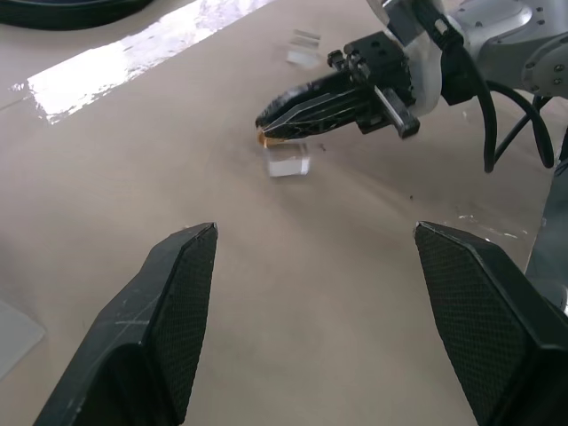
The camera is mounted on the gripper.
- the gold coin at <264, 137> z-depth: 10in
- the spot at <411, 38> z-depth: 8in
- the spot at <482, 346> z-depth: 3in
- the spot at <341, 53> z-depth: 10in
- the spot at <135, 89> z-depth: 11in
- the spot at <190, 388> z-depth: 3in
